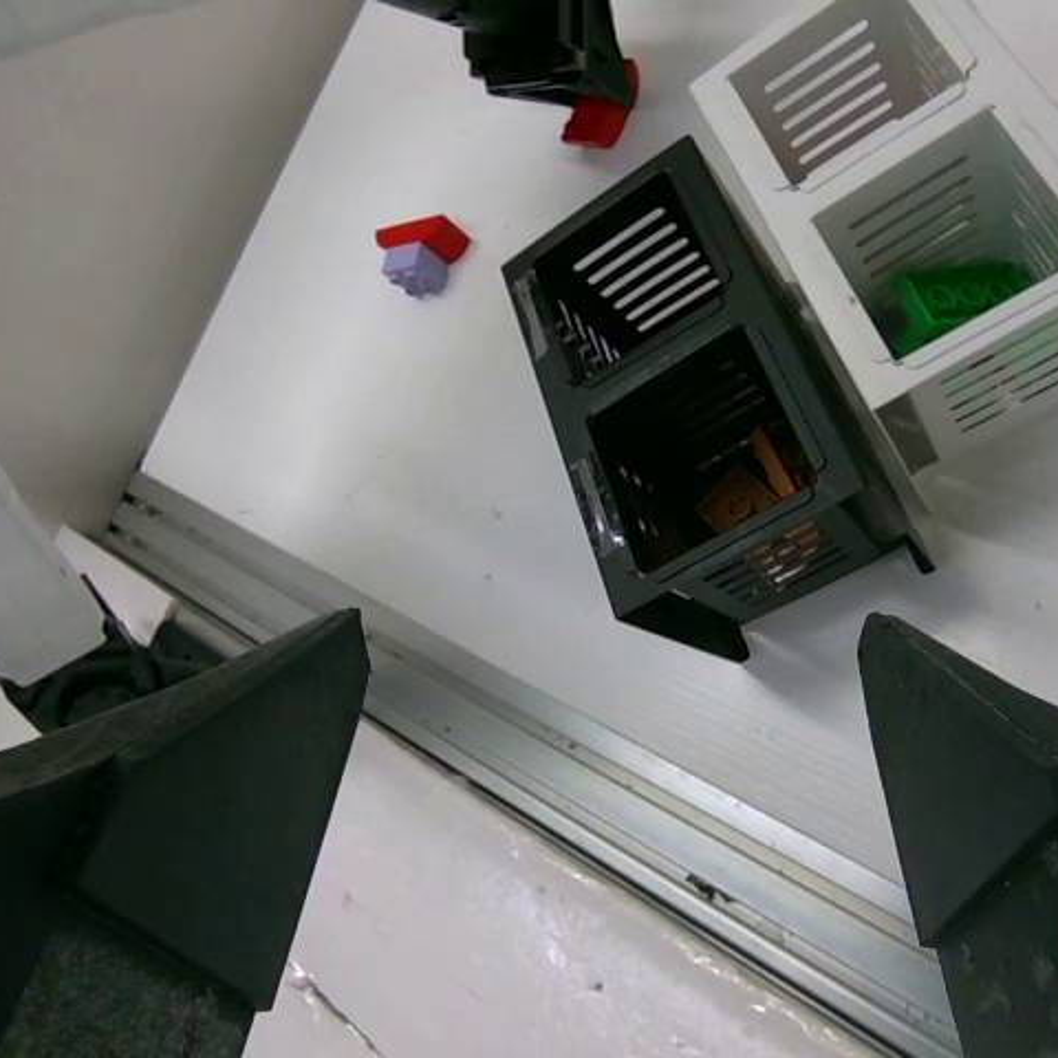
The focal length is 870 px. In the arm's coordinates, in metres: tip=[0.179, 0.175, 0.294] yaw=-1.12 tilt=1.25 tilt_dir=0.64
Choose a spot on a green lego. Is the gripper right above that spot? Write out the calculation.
Green lego: pixel (940, 298)
Spot straight below the gripper: (938, 747)
Error right in the image ≈ 0.031 m
Error up in the image ≈ 0.183 m
Image right, in the arm's axes = (cos(yaw), sin(yaw)) = (cos(-1.12), sin(-1.12)) = (0.436, -0.900)
Image up, in the arm's axes = (-sin(yaw), cos(yaw)) = (0.900, 0.436)
Move = error right · image right + error up · image up = 0.031 · (0.436, -0.900) + 0.183 · (0.900, 0.436) = (0.178, 0.052) m
Target = tip + move = (0.179, 0.175) + (0.178, 0.052) = (0.357, 0.227) m
Length of the move = √(0.178² + 0.052²) = 0.185 m
Lined up (within 0.02 m)? 0.185 ≥ 0.02, so no
